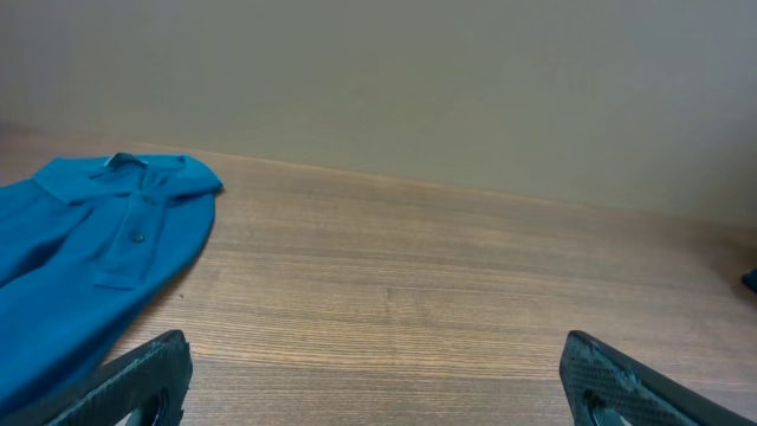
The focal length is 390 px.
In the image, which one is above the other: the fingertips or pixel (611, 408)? the fingertips
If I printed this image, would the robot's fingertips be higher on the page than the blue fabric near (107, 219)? no
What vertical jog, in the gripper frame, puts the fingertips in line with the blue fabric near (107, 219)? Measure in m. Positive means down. 0.10
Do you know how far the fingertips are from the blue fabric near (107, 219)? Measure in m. 0.38
